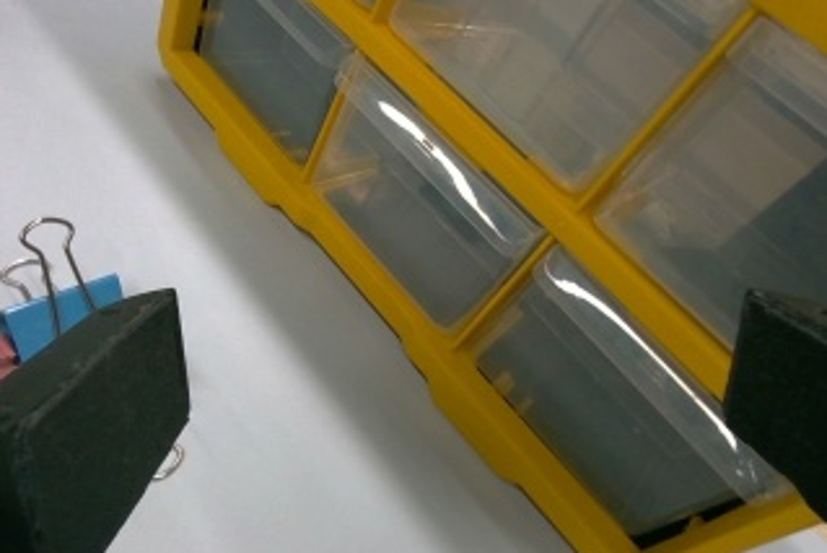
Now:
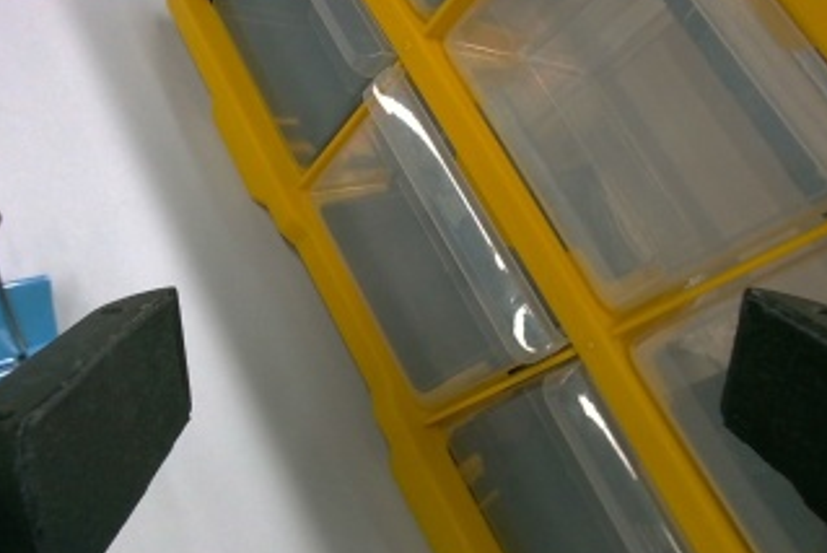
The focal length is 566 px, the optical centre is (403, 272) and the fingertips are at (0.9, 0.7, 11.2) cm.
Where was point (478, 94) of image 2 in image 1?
[428, 58]
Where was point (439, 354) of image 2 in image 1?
[451, 292]
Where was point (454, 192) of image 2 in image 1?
[429, 140]
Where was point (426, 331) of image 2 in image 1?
[435, 271]
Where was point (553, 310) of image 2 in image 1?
[527, 209]
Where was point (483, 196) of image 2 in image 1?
[452, 137]
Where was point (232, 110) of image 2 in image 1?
[233, 135]
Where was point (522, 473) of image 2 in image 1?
[546, 377]
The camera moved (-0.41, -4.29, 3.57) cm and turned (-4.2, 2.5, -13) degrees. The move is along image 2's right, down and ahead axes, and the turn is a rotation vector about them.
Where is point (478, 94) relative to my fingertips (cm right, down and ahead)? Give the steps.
Same point in image 1: (428, 58)
Lens distortion: small
Without the rotation = (428, 58) rotated by (4.2, -2.5, 13) degrees = (457, 19)
Shift in y = 19 - 94 = -75 px
Pixels from centre = 19 - 272 = -253 px
Depth = (focal length * move down - pixels from centre * move ahead) / shift = (566 * (-4.29) - (-253) * 3.57) / (-75) = (-2428.14 - (-903.21)) / (-75) = -1524.93 / (-75) = 20.3 cm
Right of the camera = (x - centre x) * depth / focal length = (478 - 403) * 20.3 / 566 = 2.7 cm
Down from the camera = (y - centre y) * depth / focal length = (94 - 272) * 20.3 / 566 = -6.4 cm
From the fingertips = (right, down, depth) - fingertips = (2.7, -6.4, 20.3) - (0.9, 0.7, 11.2) = (1.8, -7.1, 9.1) cm
Between the fingers? no
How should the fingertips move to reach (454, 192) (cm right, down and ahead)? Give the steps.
Same point in image 1: (429, 140)
Lens distortion: small
Without the rotation = (429, 140) rotated by (4.2, -2.5, 13) degrees = (439, 103)
Shift in y = 103 - 192 = -89 px
Pixels from centre = 103 - 272 = -169 px
Depth = (focal length * move down - pixels from centre * move ahead) / shift = (566 * (-4.29) - (-169) * 3.57) / (-89) = (-2428.14 - (-603.33)) / (-89) = -1824.81 / (-89) = 20.5 cm
Right of the camera = (x - centre x) * depth / focal length = (454 - 403) * 20.5 / 566 = 1.8 cm
Down from the camera = (y - centre y) * depth / focal length = (192 - 272) * 20.5 / 566 = -2.9 cm
From the fingertips = (right, down, depth) - fingertips = (1.8, -2.9, 20.5) - (0.9, 0.7, 11.2) = (0.9, -3.6, 9.3) cm
Between the fingers? no
